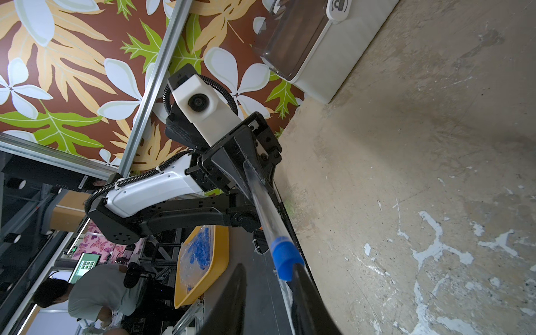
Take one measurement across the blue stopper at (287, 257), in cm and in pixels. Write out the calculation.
True size ≈ 1.4 cm
Opposite edges: (274, 265), (298, 252)
Apparent size = √((298 − 274)² + (265 − 252)²) = 27 px
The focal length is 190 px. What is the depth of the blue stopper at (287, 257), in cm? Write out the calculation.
Depth = focal length × true size ÷ apparent size = 190 × 1.4 ÷ 27 = 9.9 cm
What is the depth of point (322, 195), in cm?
42.9
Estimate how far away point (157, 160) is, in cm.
66.4
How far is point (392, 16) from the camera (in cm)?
43.3
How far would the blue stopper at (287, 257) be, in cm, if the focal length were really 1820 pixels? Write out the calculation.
Depth = focal length × true size ÷ apparent size = 1820 × 1.4 ÷ 27 = 94.4 cm
